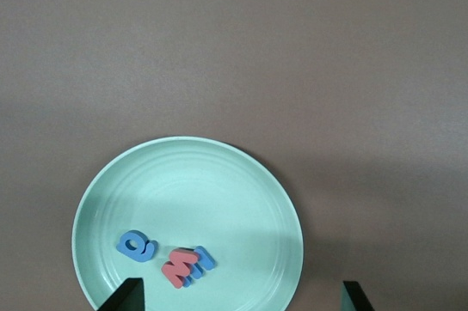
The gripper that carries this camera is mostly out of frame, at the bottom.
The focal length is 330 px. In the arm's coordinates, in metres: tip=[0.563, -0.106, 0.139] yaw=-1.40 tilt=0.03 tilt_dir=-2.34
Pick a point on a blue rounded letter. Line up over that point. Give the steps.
Blue rounded letter: pixel (136, 245)
Where the gripper would land: (250, 222)
Offset right in the image ≈ -0.107 m
Offset up in the image ≈ -0.021 m
Image right, in the arm's axes = (cos(yaw), sin(yaw)) = (cos(-1.40), sin(-1.40)) = (0.170, -0.985)
Image up, in the arm's axes = (-sin(yaw), cos(yaw)) = (0.985, 0.170)
Move = offset right × image right + offset up × image up = -0.107 × (0.170, -0.985) + (-0.021) × (0.985, 0.170) = (-0.039, 0.102) m
New position = tip + move = (0.563, -0.106) + (-0.039, 0.102) = (0.524, -0.004) m
Length of the move = √((-0.039)² + 0.102²) = 0.109 m
Already lined up (within 0.02 m)? 0.109 ≥ 0.02, so no
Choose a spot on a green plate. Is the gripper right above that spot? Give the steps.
Green plate: pixel (244, 185)
Where the gripper would land: (250, 222)
Offset right in the image ≈ -0.005 m
Offset up in the image ≈ 0.035 m
Image right, in the arm's axes = (cos(yaw), sin(yaw)) = (cos(-1.40), sin(-1.40)) = (0.170, -0.985)
Image up, in the arm's axes = (-sin(yaw), cos(yaw)) = (0.985, 0.170)
Move = offset right × image right + offset up × image up = -0.005 × (0.170, -0.985) + 0.035 × (0.985, 0.170) = (0.034, 0.011) m
New position = tip + move = (0.563, -0.106) + (0.034, 0.011) = (0.597, -0.095) m
Length of the move = √(0.034² + 0.011²) = 0.036 m
Lined up (within 0.02 m)? 0.036 ≥ 0.02, so no
